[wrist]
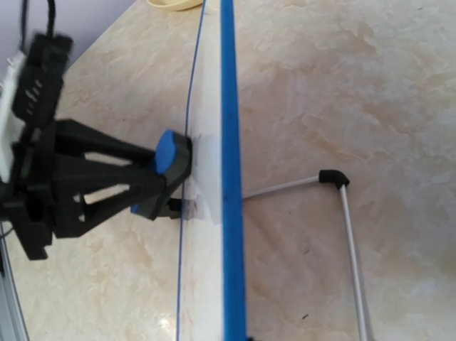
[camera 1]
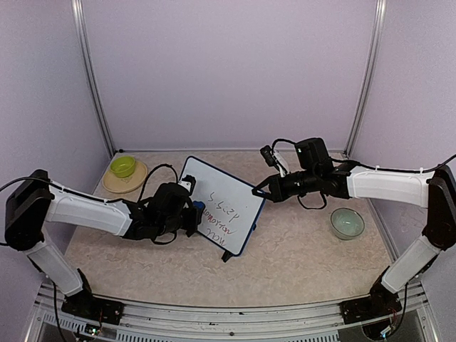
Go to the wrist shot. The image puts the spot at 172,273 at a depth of 0.322 metres.
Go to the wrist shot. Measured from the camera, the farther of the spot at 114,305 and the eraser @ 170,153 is the spot at 114,305.
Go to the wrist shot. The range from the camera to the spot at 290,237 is 0.284 metres.
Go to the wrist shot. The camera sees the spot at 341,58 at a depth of 0.341 metres.
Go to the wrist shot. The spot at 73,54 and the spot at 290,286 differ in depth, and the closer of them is the spot at 290,286.
